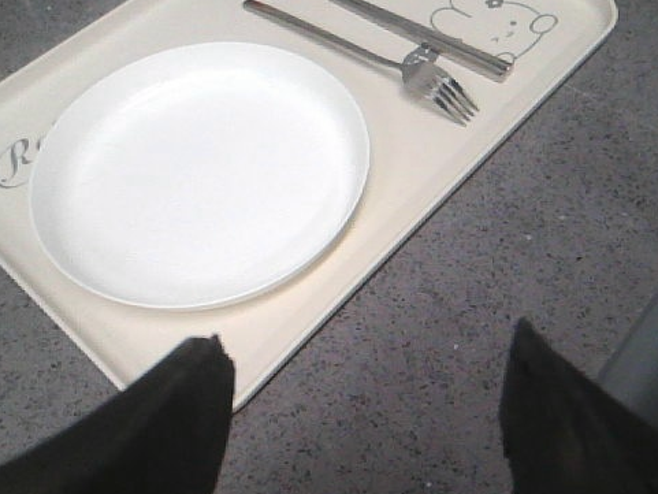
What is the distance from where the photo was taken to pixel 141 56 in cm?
44.9

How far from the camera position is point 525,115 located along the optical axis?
1.257ft

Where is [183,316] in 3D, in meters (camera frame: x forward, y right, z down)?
(0.340, -0.072, 0.035)

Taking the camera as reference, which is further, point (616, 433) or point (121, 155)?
point (121, 155)

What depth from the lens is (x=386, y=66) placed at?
423mm

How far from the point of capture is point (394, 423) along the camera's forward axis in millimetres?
303

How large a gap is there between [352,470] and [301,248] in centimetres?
11.3

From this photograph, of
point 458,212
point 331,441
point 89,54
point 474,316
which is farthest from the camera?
point 89,54

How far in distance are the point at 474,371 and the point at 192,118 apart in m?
0.23

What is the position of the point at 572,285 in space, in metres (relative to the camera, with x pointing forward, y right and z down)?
(0.330, 0.122, 0.019)

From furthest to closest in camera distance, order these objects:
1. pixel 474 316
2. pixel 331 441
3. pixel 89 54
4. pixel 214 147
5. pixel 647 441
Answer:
pixel 89 54 → pixel 214 147 → pixel 474 316 → pixel 331 441 → pixel 647 441

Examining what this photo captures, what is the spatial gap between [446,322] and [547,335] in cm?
4.8

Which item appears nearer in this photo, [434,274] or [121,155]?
[434,274]

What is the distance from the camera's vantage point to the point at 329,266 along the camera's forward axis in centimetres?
34.8

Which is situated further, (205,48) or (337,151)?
(205,48)

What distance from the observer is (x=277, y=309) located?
1.107ft

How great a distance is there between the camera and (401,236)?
13.68 inches

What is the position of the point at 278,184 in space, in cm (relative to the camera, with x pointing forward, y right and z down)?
(37.7, -2.8, -3.5)

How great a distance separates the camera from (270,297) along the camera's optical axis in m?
0.34

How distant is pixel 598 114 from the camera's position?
38.7 centimetres

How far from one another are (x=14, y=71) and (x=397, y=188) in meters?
0.27

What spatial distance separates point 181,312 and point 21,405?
8.2 centimetres

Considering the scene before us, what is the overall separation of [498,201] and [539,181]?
2.7 cm
